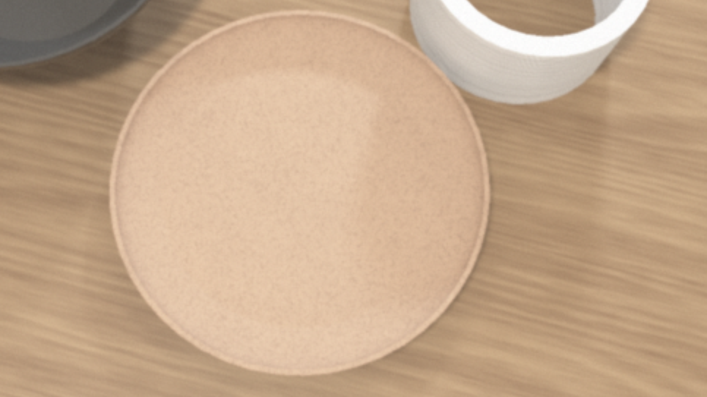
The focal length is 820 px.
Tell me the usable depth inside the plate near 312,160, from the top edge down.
1.1 cm
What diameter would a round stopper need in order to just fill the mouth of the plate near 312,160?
14.6 cm
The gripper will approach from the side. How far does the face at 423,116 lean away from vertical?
71°
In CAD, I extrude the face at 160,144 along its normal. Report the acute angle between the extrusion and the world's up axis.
21°
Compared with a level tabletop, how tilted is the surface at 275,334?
20°
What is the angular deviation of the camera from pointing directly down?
16°
